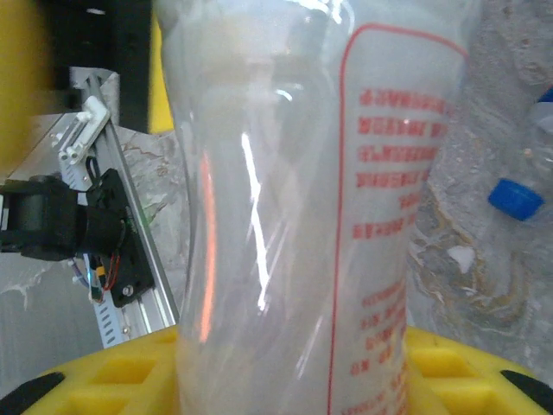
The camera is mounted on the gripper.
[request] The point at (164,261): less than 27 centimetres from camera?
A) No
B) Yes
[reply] A
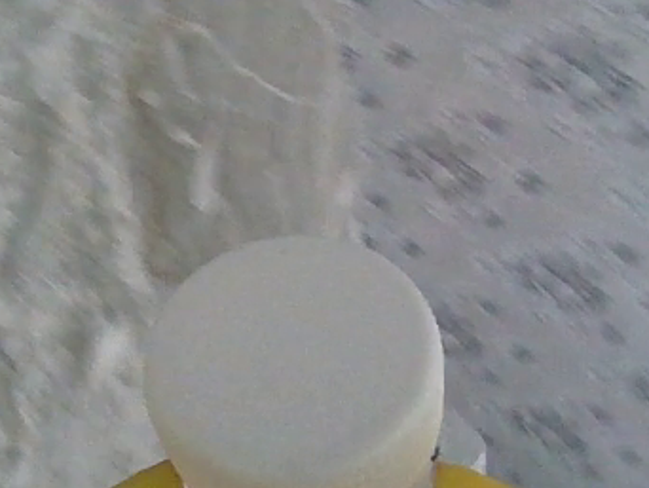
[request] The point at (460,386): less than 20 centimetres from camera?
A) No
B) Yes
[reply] A
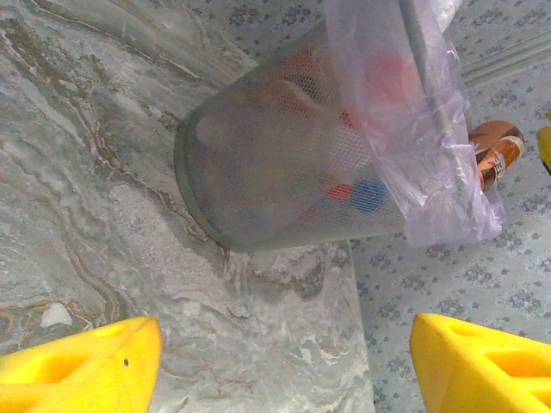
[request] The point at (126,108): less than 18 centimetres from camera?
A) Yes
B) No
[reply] B
